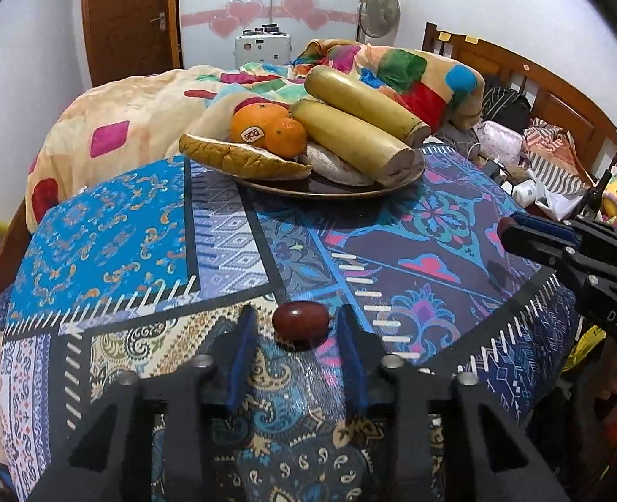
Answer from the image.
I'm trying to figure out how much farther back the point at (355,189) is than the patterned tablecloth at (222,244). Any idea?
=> The depth of the point at (355,189) exceeds that of the patterned tablecloth at (222,244) by 1.1 inches.
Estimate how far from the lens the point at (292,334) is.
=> Looking through the camera, the point at (292,334) is about 4.4 inches away.
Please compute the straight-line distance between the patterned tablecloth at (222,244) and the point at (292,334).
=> The estimated distance from the point at (292,334) to the patterned tablecloth at (222,244) is 3.2 inches.
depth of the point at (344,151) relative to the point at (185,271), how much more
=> The distance from the camera to the point at (344,151) exceeds that to the point at (185,271) by 1.2 inches.
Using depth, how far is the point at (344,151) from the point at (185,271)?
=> Going straight from the point at (344,151) to the point at (185,271) covers 5.3 inches.
